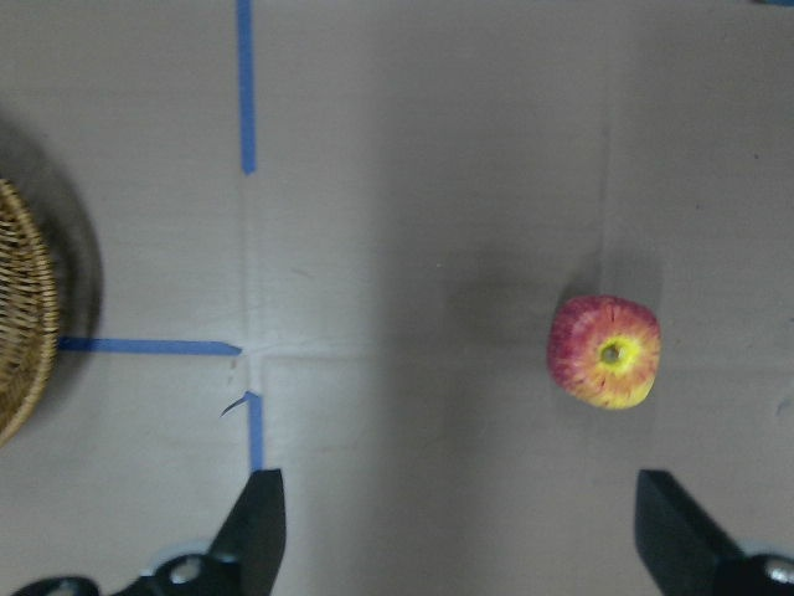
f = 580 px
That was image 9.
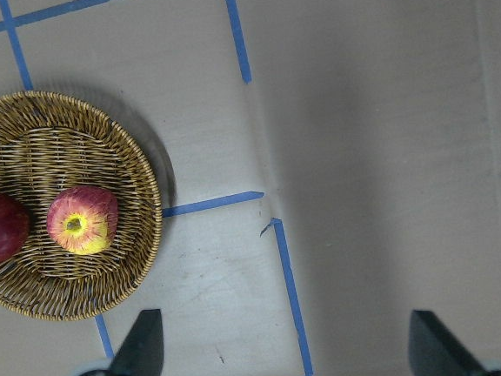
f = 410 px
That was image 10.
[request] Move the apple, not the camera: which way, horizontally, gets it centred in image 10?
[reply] right
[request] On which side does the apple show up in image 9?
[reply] right
